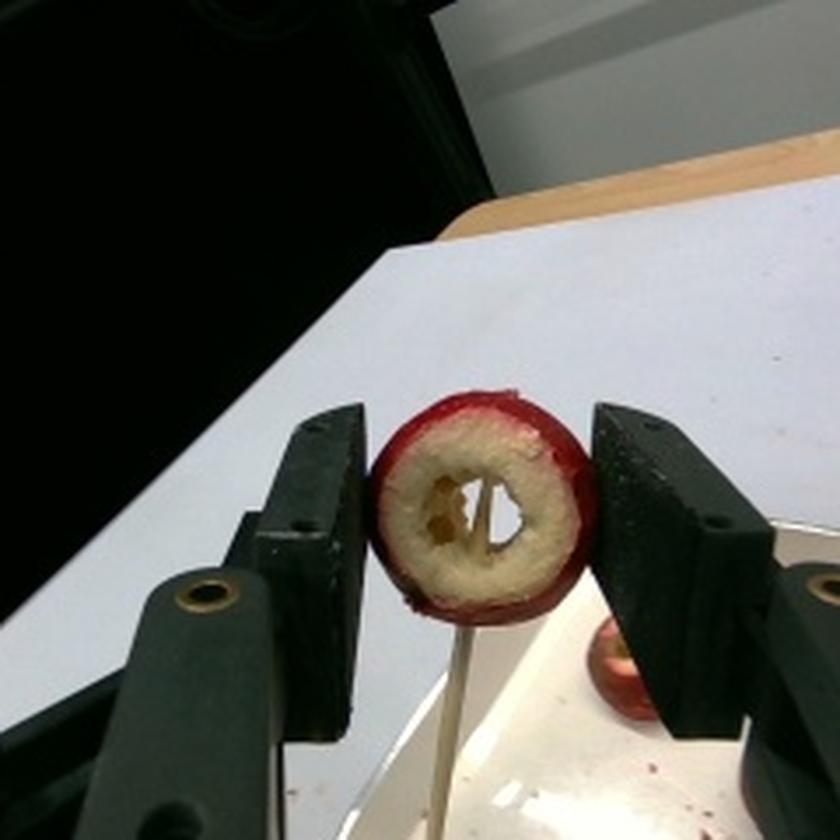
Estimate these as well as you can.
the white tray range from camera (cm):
20
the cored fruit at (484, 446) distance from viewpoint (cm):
8
